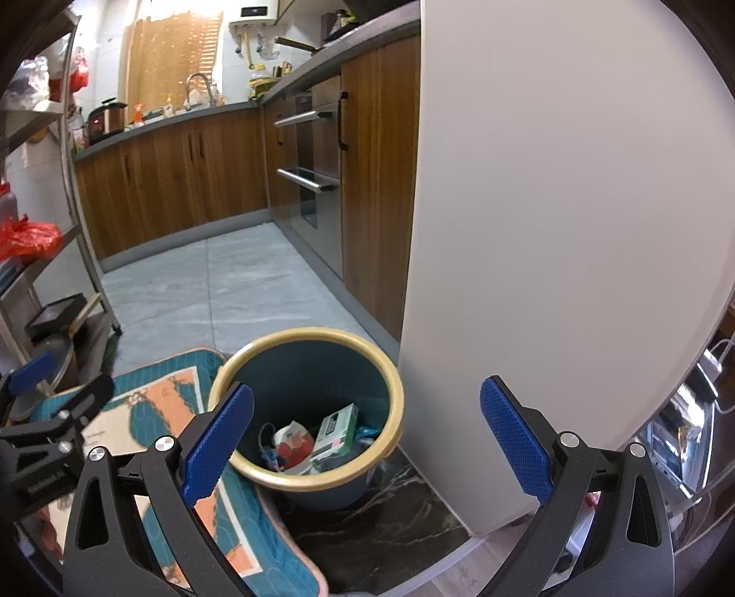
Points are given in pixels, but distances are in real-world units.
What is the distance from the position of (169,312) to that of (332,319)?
2.188 ft

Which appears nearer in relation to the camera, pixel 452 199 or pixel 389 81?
pixel 452 199

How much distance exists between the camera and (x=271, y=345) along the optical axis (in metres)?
0.424

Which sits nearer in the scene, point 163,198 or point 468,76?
point 468,76

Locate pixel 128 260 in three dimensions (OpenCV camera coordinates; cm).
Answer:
(-148.7, -26.8, 127.2)

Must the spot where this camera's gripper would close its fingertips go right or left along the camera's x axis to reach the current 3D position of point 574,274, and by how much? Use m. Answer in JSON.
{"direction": "right", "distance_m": 0.152}

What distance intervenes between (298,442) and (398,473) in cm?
22.7

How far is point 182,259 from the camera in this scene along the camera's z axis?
4.225 feet

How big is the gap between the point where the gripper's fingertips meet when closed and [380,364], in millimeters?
266

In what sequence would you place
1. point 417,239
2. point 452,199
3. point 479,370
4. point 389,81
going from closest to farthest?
1. point 452,199
2. point 479,370
3. point 417,239
4. point 389,81

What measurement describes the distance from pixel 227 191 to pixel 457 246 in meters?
1.616

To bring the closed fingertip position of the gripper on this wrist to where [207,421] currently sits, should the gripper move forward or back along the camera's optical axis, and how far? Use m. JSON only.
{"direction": "back", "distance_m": 0.056}

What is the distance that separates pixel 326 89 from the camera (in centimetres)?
59.8

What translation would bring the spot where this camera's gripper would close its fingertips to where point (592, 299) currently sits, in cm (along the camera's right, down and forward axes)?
(16.3, -4.0, 3.0)

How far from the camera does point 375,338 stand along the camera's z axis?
78.9cm

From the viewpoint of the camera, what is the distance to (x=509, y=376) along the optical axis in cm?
25.1

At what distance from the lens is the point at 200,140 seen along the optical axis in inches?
46.65

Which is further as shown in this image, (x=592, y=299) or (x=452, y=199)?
(x=452, y=199)

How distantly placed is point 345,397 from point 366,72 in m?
0.650

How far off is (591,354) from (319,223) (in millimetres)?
876

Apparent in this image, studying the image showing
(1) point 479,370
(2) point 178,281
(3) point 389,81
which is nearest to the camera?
(1) point 479,370

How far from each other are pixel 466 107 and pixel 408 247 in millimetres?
332

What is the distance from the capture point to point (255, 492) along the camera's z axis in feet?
0.917

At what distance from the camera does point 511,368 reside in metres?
0.246

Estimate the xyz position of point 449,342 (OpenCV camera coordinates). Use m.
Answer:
(0.095, 0.045, 0.318)

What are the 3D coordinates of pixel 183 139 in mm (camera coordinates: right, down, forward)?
(-1027, -912, 1124)

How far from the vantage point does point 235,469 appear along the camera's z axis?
0.274 meters
